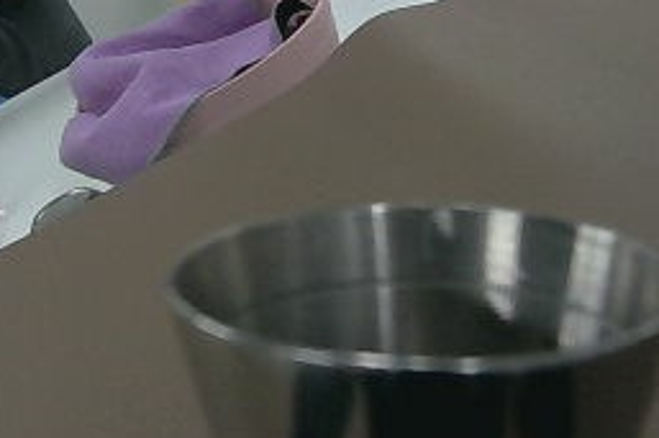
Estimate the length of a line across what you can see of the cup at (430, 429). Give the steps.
True size ≈ 4.8 cm
Endpoints: (211, 429), (637, 429)
Size in pixels = 637 - 211 = 426 px
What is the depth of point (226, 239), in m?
0.158
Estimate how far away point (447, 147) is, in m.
0.514
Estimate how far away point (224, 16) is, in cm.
88.5
